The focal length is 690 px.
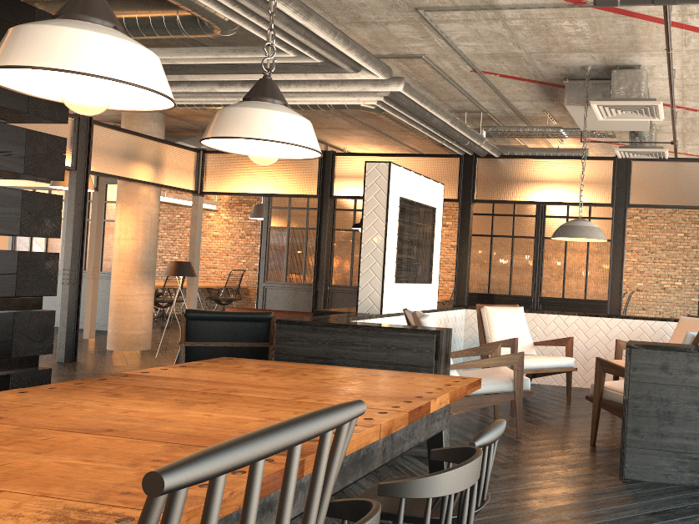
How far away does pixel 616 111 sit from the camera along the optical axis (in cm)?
582

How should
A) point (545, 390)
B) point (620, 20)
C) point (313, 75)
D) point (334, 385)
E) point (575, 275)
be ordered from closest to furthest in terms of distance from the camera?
1. point (334, 385)
2. point (620, 20)
3. point (313, 75)
4. point (545, 390)
5. point (575, 275)

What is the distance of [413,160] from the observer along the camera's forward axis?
9.17 metres

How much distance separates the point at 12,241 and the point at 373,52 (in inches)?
363

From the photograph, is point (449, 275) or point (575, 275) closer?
point (575, 275)

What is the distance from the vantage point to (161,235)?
16963 millimetres

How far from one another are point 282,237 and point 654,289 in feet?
21.7

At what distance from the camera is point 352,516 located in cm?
150

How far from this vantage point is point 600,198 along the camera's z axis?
316 inches

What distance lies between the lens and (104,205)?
41.6 feet

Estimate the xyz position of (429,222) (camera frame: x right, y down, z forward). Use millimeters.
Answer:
(781, -390, 6875)

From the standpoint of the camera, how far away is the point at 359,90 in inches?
239

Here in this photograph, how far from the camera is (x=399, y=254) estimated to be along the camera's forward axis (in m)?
6.25

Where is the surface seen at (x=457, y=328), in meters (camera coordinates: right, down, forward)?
(1.19, 0.75, 7.78)

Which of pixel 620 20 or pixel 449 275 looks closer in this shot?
pixel 620 20

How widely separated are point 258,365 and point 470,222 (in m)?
6.13

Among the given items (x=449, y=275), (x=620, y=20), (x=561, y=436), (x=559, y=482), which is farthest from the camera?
(x=449, y=275)

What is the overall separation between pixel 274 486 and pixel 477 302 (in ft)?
28.1

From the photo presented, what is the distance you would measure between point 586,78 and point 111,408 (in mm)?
5377

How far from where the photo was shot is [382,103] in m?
6.64

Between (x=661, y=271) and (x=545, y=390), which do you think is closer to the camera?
(x=545, y=390)

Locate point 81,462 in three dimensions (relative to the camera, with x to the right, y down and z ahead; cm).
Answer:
(-50, 39, 154)

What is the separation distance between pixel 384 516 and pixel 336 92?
15.5ft
